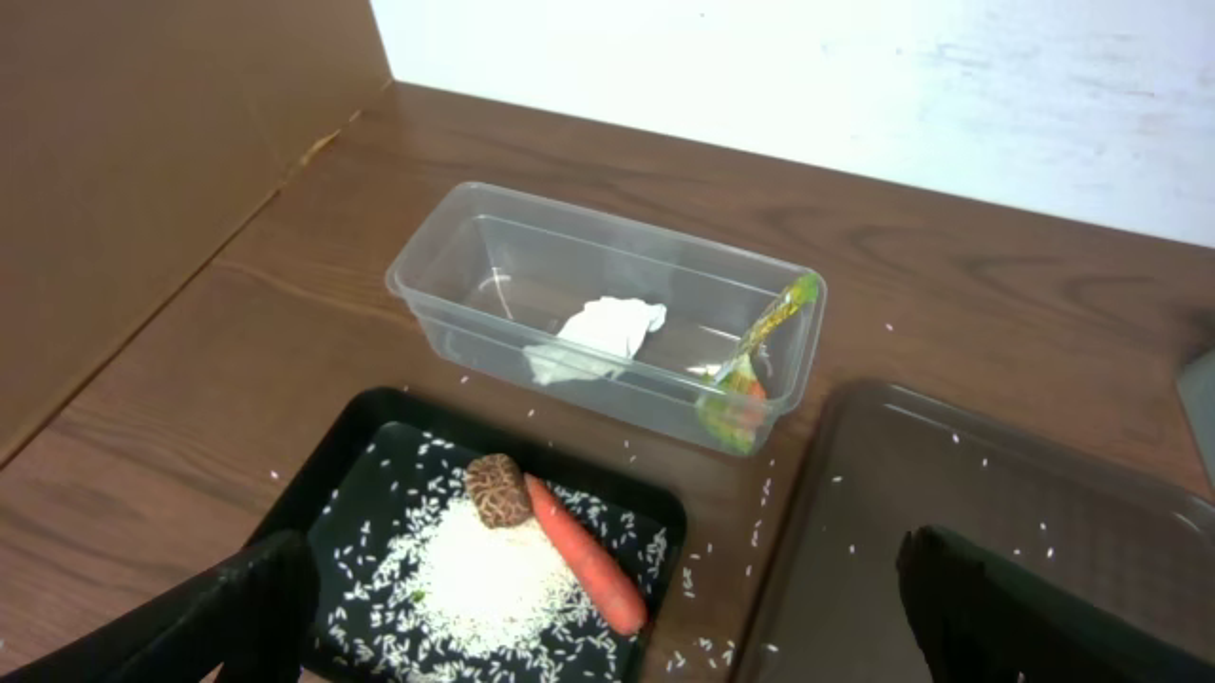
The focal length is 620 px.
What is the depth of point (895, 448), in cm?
48.4
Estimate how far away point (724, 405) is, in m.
0.42
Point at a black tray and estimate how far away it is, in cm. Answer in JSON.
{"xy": [382, 425], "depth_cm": 49.4}
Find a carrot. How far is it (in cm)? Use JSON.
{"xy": [614, 594], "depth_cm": 39.5}
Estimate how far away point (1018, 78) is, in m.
0.55
